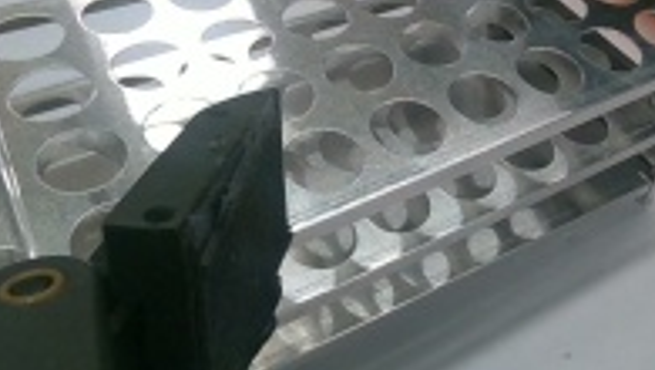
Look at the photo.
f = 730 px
Question: Which has the larger depth value, the point at <582, 89> or the point at <512, 243>?
Answer: The point at <512, 243>.

Question: Tell me whether the point at <586, 183> is closer to the camera than the point at <139, 132>. Reply YES or NO.
Answer: NO.

Question: What's the range from the camera to the point at <609, 15>? A rough figure will do.
Answer: 0.21 metres.

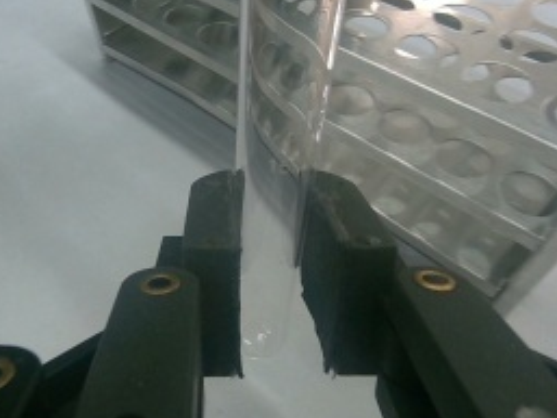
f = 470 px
Question: Which has the larger depth value, the point at <191, 224> or the point at <321, 388>?
Answer: The point at <321, 388>.

Question: Tell me whether the point at <226, 124> is closer to the camera than the point at <441, 393>. Reply YES or NO.
Answer: NO.

Question: What's the range from the camera to the point at <68, 105>? A rough figure will do.
Answer: 0.24 metres.

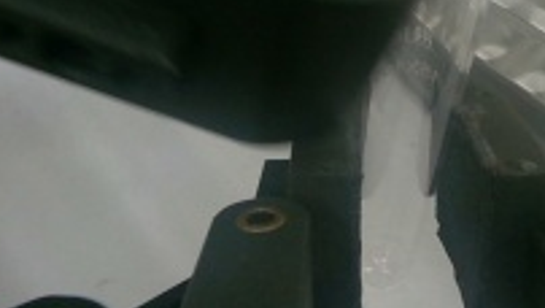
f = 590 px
Question: Which has the larger depth value, the point at <222, 276> or the point at <449, 195>?
Answer: The point at <449, 195>.

Question: Tell me whether the point at <195, 144> is closer to the camera than the point at <230, 260>. Reply YES or NO.
Answer: NO.

Question: What's the range from the camera to the point at <25, 260>? A rough figure will do.
Answer: 0.20 metres.

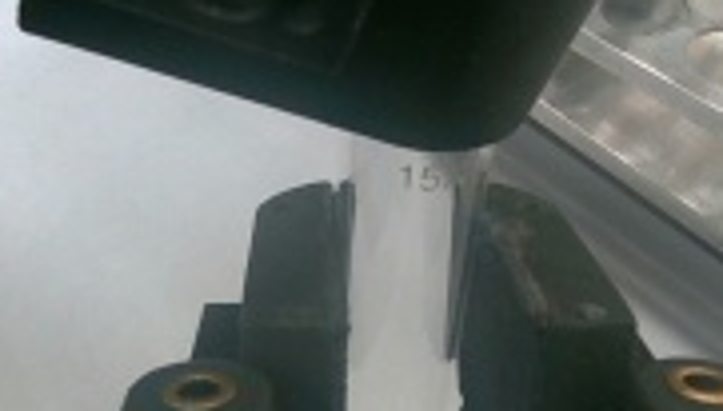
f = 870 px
Question: Which has the larger depth value, the point at <677, 213> or the point at <693, 389>?
Answer: The point at <677, 213>.

Question: Tell me whether the point at <629, 253> is closer to the camera than the point at <513, 345>. Reply YES or NO.
Answer: NO.

Question: What's the range from the camera to the point at <125, 181>? A rough figure will do.
Answer: 0.22 metres.

